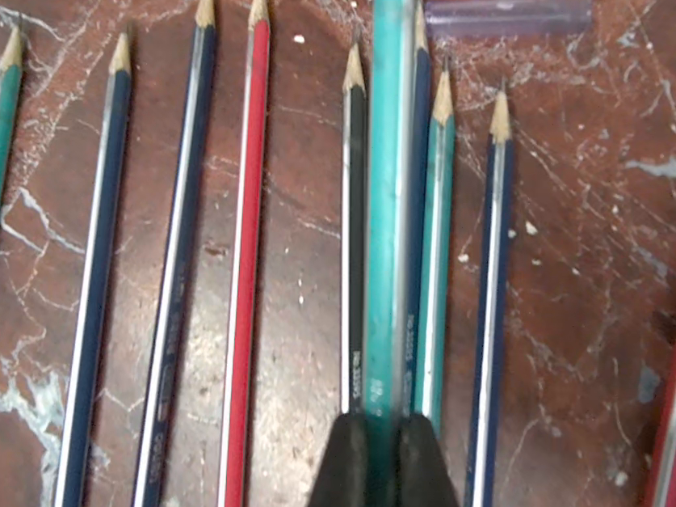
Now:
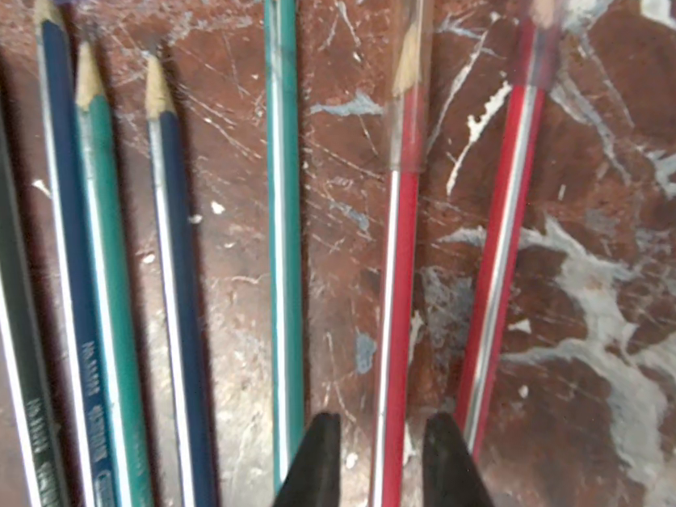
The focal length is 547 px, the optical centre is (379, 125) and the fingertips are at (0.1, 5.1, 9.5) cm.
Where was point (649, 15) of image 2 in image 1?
out of view
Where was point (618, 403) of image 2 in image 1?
out of view
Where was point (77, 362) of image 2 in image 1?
[401, 330]
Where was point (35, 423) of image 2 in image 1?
[354, 372]
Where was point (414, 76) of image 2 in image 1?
out of view
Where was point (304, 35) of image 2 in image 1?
[629, 101]
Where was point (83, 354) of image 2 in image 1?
[406, 324]
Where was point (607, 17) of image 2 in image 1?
out of view
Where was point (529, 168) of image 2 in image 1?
out of view
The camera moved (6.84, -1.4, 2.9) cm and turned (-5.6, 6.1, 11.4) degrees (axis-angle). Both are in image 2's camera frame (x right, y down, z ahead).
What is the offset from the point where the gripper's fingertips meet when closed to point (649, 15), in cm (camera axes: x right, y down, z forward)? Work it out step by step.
Match in image 1: out of view, so can't triangulate
Depth by eye: about 12.6 cm
Right of the camera = (x - centre x) * depth / focal length = (649 - 379) * 12.6 / 547 = 6.2 cm
Down from the camera = (y - centre y) * depth / focal length = (15 - 125) * 12.6 / 547 = -2.5 cm
From the fingertips = (right, down, depth) - fingertips = (6.2, -2.5, 12.6) - (0.1, 5.1, 9.5) = (6.1, -7.6, 3.1) cm
If I closed now, would that point be between the fingertips? no
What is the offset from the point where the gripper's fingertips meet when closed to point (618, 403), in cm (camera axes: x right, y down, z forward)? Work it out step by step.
Match in image 1: out of view, so can't triangulate
Depth by eye: about 12.3 cm
Right of the camera: about 5.4 cm
Down from the camera: about 5.8 cm
From the fingertips = (right, down, depth) - fingertips = (5.4, 5.8, 12.3) - (0.1, 5.1, 9.5) = (5.3, 0.7, 2.8) cm
If I closed now, would that point be between the fingertips? no
